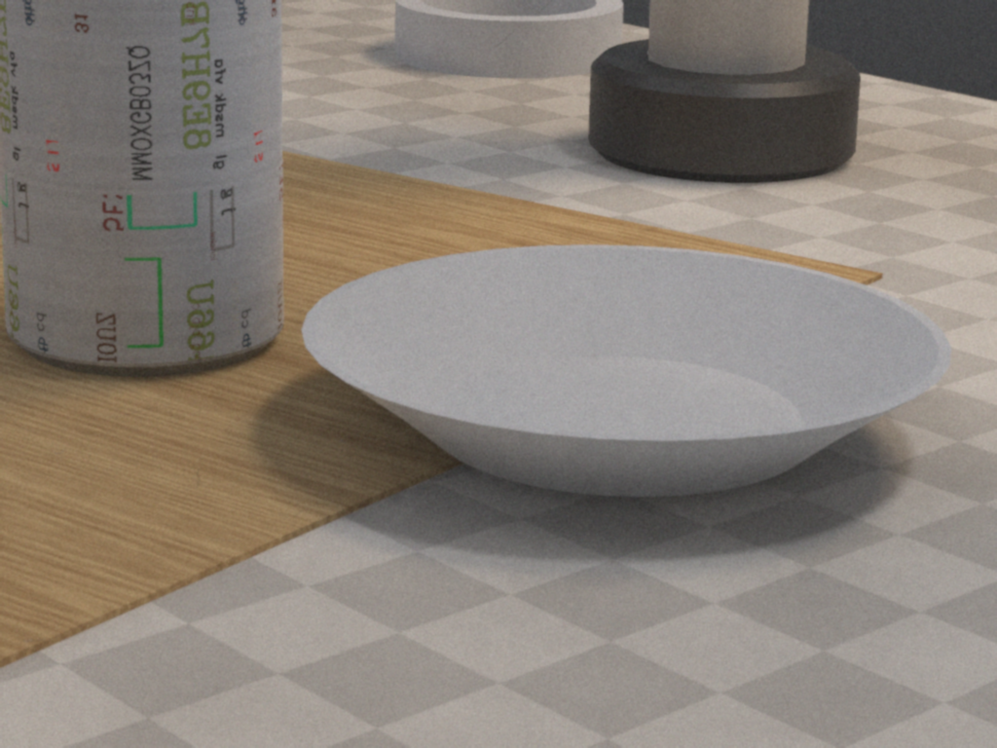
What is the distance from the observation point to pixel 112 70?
1.950 ft

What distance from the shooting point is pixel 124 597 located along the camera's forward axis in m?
0.491

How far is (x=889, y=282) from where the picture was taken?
728 millimetres

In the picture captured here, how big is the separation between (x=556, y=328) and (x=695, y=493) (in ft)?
0.331

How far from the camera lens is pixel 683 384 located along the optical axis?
2.017ft

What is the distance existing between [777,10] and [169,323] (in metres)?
0.313

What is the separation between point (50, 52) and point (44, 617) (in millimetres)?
174

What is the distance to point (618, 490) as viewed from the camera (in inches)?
21.52

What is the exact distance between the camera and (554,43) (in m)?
1.007

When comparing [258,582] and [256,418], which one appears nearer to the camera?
[258,582]

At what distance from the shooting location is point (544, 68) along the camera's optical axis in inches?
39.73

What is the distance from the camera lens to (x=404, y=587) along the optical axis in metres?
0.503

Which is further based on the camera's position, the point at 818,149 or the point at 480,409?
the point at 818,149

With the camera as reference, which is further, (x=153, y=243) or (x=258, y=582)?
(x=153, y=243)

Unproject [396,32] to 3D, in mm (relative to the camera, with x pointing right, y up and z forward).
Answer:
(-44, 147, 1041)

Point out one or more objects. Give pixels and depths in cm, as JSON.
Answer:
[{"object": "plate", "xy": [625, 362], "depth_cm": 63.0}]

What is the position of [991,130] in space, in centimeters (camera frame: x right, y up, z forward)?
(19.0, 9.4, 93.3)

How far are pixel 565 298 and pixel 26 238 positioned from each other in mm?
142
